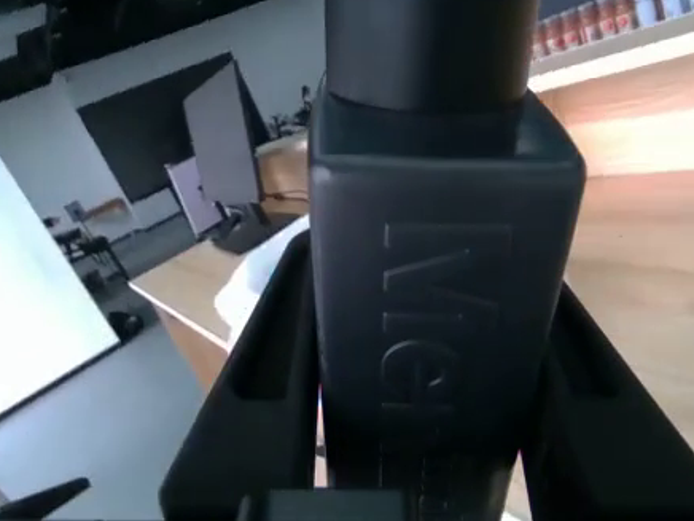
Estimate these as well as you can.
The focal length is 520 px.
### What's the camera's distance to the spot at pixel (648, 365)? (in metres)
It's about 0.349 m away.

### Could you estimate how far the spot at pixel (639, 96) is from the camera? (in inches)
Roughly 24.3 in.

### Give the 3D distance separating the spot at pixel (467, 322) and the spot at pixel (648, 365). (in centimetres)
Straight line: 34.2 cm.

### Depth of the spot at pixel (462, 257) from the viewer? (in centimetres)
It's 6.9 cm away.

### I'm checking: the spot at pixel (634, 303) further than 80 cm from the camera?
no

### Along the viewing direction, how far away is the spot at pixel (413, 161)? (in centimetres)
6.4 cm or so.

